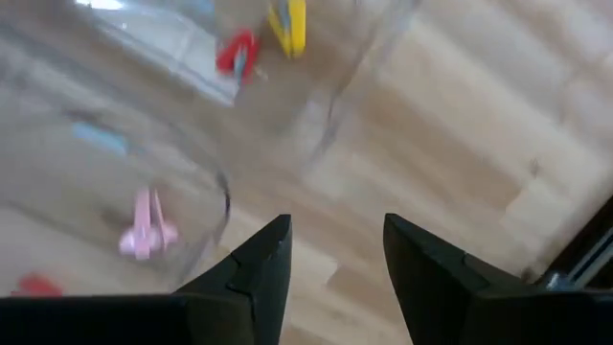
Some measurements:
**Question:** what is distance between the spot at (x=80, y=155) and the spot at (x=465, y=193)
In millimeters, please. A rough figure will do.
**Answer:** 342 millimeters.

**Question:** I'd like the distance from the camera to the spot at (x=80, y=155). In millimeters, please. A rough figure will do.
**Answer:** 259 millimeters.

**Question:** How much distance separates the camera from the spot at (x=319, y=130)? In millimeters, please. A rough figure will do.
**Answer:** 270 millimeters.

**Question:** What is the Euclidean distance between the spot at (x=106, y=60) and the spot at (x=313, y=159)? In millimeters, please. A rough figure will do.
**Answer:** 183 millimeters.

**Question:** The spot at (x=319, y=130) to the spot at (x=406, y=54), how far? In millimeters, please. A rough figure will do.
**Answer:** 97 millimeters.

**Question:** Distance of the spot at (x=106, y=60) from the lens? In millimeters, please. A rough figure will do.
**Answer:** 243 millimeters.

